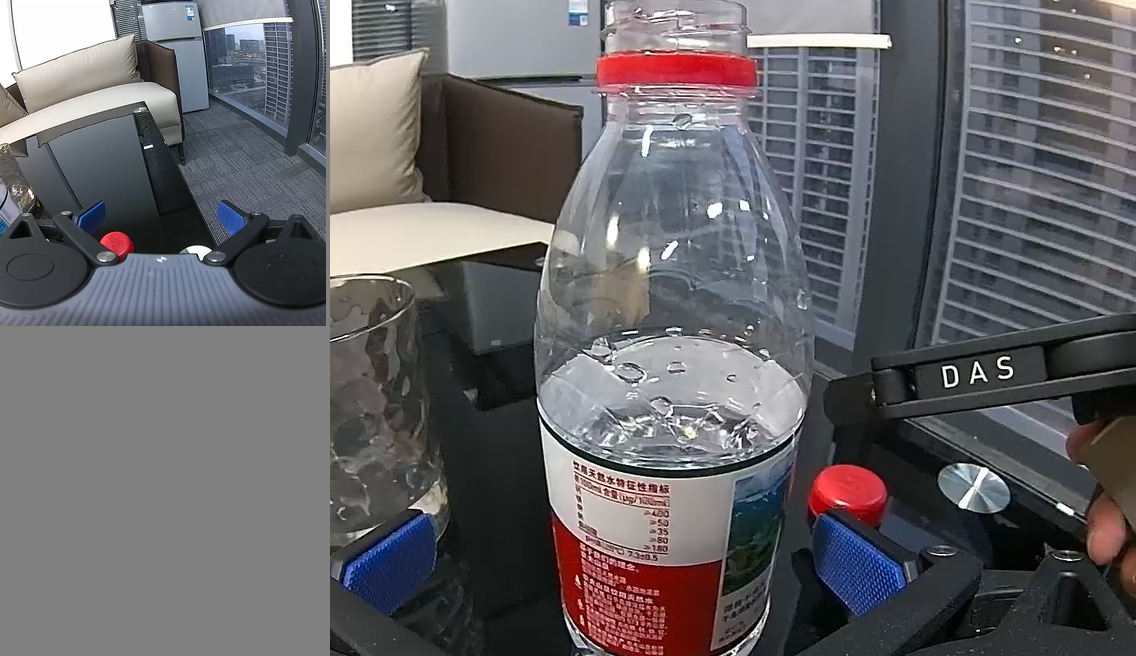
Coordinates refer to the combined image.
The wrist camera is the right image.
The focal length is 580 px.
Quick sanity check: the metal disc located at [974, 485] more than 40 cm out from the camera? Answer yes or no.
No
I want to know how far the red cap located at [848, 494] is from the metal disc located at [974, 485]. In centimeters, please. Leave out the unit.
8.2
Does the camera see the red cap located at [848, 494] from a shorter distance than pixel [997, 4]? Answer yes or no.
Yes
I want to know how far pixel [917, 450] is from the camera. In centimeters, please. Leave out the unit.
30.0
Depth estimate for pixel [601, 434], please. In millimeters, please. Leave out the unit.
121
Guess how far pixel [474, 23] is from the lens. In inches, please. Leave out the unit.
53.3
